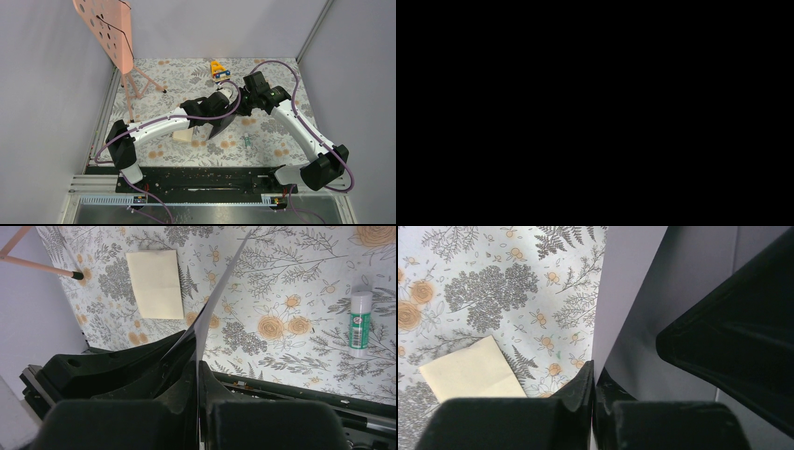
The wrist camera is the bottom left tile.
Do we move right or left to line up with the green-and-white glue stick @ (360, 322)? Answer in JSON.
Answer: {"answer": "right"}
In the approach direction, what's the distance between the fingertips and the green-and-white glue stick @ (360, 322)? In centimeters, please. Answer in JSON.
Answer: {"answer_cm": 8.9}
